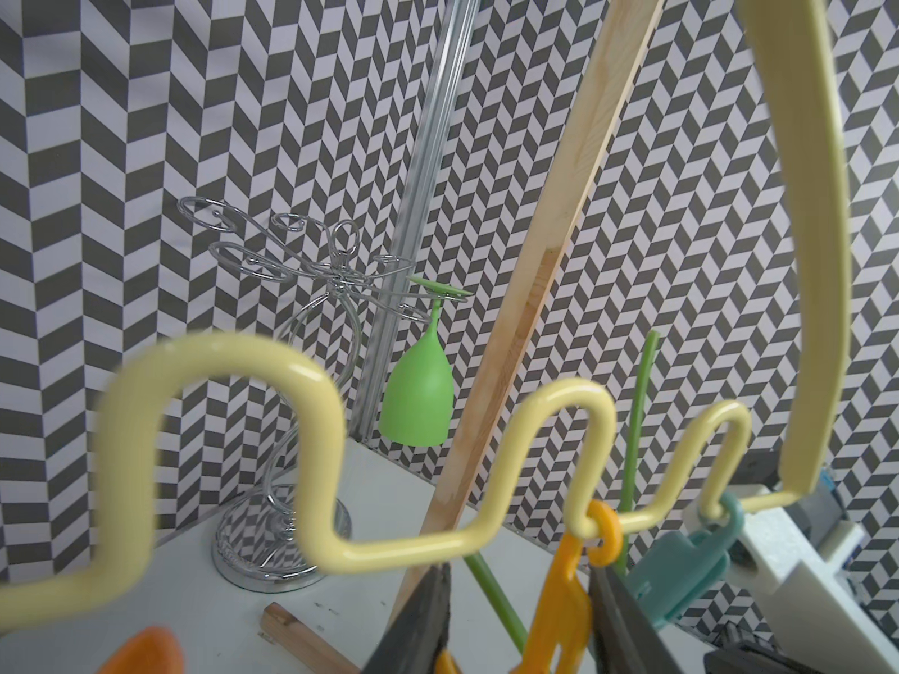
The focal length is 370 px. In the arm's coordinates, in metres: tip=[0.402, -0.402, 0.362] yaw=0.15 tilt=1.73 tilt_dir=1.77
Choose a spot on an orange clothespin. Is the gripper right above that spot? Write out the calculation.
Orange clothespin: pixel (564, 609)
Spot straight below the gripper: (500, 574)
Offset right in the image ≈ 0.014 m
Offset up in the image ≈ -0.009 m
Image right, in the arm's axes = (cos(yaw), sin(yaw)) = (cos(0.15), sin(0.15)) = (0.989, 0.149)
Image up, in the arm's axes = (-sin(yaw), cos(yaw)) = (-0.149, 0.989)
Move = offset right · image right + offset up · image up = 0.014 · (0.989, 0.149) + (-0.009) · (-0.149, 0.989) = (0.015, -0.007) m
Target = tip + move = (0.402, -0.402) + (0.015, -0.007) = (0.417, -0.409) m
Distance to move = √(0.015² + (-0.007)²) = 0.017 m
Lined up (within 0.02 m)? 0.017 < 0.02, so yes
